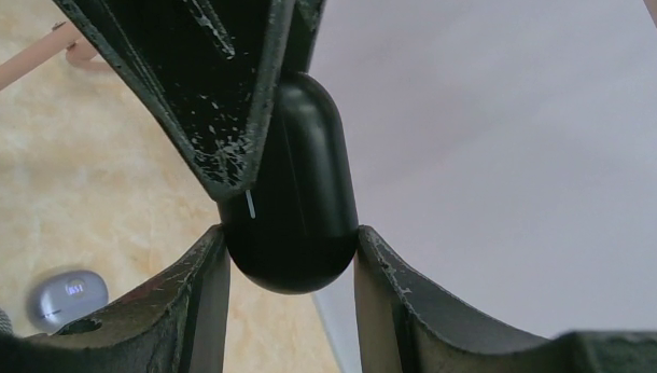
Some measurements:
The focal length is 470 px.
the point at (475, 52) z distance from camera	577 millimetres
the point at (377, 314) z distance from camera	98 millimetres
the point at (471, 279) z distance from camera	631 millimetres
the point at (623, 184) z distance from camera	540 millimetres
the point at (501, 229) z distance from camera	602 millimetres
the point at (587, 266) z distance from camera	570 millimetres
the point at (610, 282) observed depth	564 millimetres
